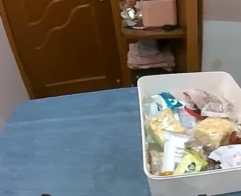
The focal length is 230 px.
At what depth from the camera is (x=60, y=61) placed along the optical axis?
5.741ft

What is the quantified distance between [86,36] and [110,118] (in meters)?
1.194

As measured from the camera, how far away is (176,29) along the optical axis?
41.91 inches

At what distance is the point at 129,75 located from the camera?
179.6 cm

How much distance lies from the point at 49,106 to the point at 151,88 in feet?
1.054

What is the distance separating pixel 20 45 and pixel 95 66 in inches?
25.40

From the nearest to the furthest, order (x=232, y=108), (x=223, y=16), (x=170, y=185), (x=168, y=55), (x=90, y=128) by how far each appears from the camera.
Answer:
1. (x=170, y=185)
2. (x=232, y=108)
3. (x=90, y=128)
4. (x=223, y=16)
5. (x=168, y=55)

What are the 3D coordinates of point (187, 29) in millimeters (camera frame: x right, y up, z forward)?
(290, 307, 927)

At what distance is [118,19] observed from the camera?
153.8 cm

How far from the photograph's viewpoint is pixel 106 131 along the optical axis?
1.770 feet

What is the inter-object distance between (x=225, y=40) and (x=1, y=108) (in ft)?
4.881

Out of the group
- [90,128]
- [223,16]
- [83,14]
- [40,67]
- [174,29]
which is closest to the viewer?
[90,128]

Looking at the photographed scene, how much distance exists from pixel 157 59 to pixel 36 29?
0.957 meters

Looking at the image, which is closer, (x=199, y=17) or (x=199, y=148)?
(x=199, y=148)

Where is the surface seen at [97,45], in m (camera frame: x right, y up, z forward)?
(-0.176, 0.404, 1.671)

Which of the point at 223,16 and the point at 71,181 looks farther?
the point at 223,16

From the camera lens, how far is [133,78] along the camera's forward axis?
4.569ft

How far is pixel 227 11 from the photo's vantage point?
0.882 meters

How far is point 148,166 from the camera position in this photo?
0.351 m

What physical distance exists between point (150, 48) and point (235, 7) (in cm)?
62.6

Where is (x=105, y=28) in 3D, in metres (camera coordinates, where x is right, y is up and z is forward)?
(-0.112, 0.514, 1.594)

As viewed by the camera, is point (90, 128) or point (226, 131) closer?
point (226, 131)

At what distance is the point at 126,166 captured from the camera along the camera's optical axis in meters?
0.438
